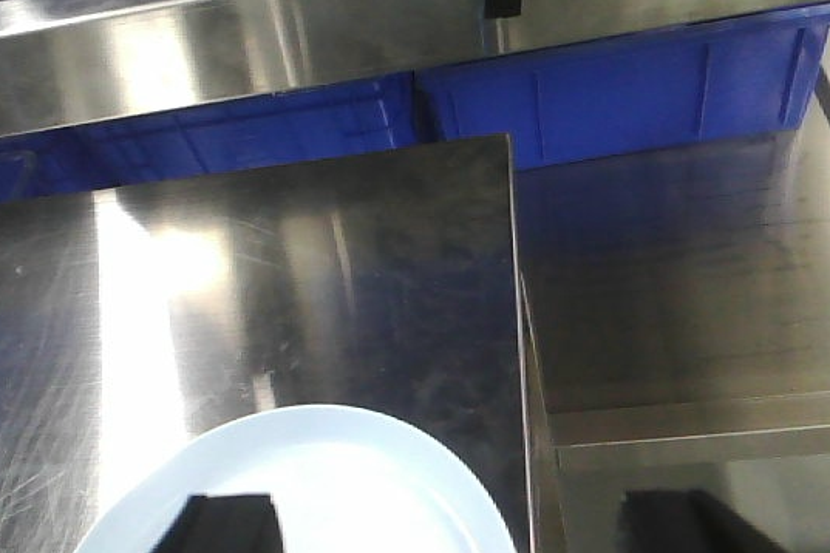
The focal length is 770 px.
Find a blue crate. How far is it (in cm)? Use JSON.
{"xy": [734, 78], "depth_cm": 91.9}
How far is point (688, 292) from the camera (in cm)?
86.3
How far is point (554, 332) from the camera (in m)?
0.866
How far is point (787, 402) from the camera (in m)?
0.745
